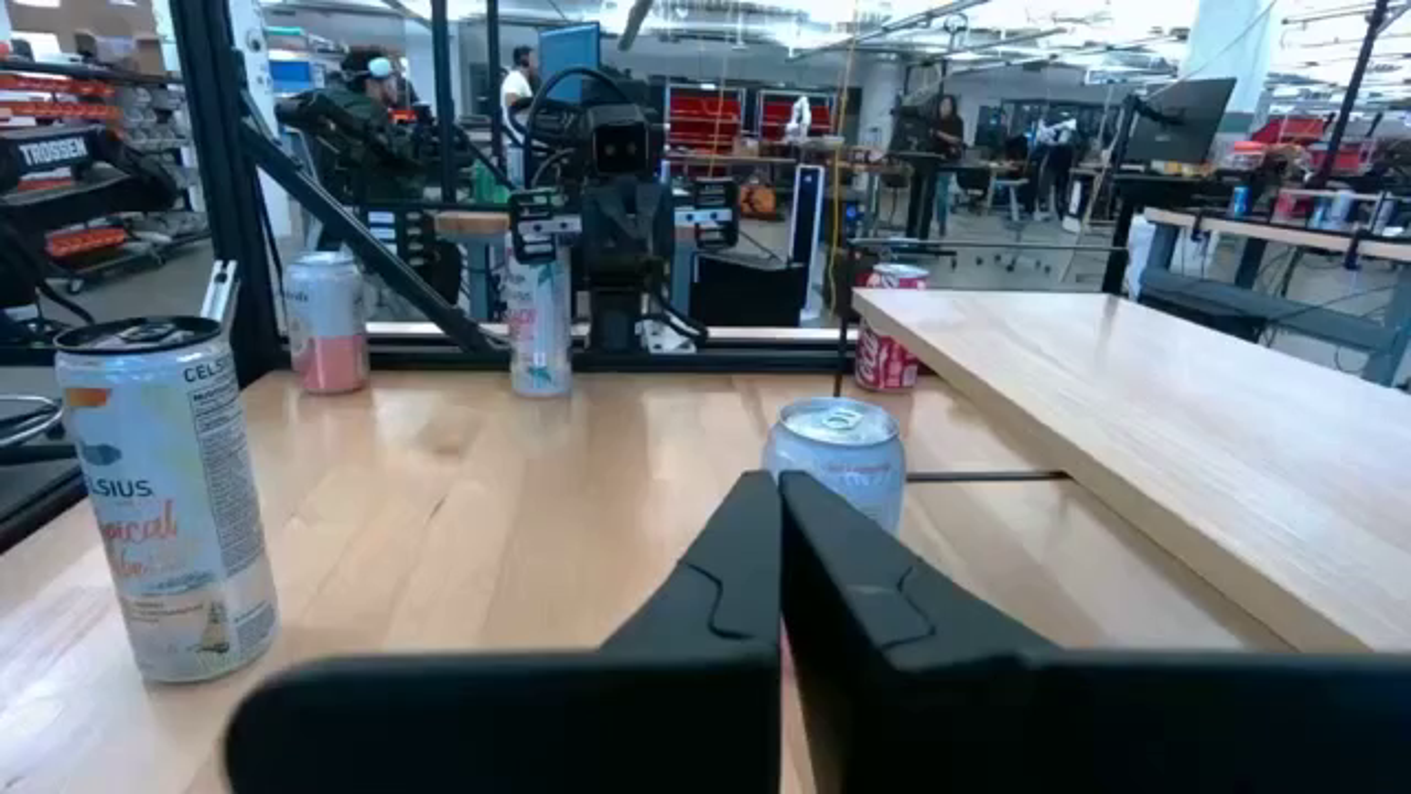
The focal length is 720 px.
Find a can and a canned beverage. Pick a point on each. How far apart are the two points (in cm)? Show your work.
Can: at (325, 309), depth ~ 64.2 cm
Canned beverage: at (155, 415), depth ~ 27.3 cm
Gap across the image ~ 15.5 cm
Depth gap = 64.2 - 27.3 = 36.9 cm
Straight-line distance = sqrt(gap across the image**2 + depth gap**2) = sqrt(15.5**2 + 36.9**2) = 40.0 cm
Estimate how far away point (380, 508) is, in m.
0.47
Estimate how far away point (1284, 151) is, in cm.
194.3
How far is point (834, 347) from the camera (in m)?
0.83
